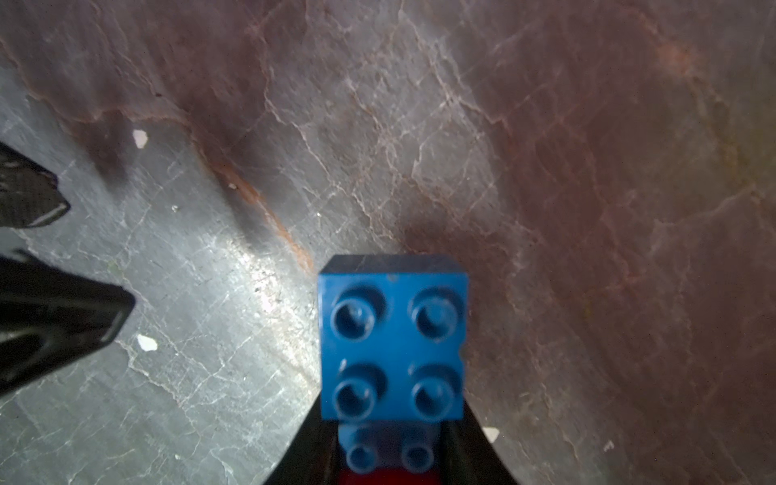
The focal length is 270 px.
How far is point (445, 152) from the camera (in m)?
0.110
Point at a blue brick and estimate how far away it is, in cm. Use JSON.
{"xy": [392, 302], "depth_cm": 5.7}
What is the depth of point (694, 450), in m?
0.134
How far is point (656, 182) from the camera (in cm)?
11.5
